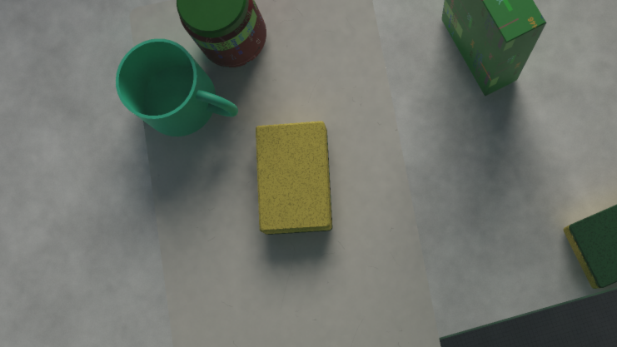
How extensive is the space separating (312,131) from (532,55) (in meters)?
0.238

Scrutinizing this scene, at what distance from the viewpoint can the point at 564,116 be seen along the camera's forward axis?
76.2cm

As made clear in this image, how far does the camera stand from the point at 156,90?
0.813 m

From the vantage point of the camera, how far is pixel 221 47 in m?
0.742

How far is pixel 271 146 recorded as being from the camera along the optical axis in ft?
2.493

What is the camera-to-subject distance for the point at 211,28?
0.712m

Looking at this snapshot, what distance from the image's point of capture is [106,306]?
0.784 m

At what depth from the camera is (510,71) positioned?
0.723m

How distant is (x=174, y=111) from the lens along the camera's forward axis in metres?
0.728

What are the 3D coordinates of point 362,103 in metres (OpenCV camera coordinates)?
(0.056, -0.072, 0.788)

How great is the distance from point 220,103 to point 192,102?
27 mm

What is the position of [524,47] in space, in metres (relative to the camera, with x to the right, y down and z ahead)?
(0.187, -0.109, 0.660)

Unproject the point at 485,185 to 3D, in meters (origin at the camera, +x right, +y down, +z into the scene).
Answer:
(0.176, 0.012, 0.759)

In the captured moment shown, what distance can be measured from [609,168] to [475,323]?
20.1cm

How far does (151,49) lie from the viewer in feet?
2.495
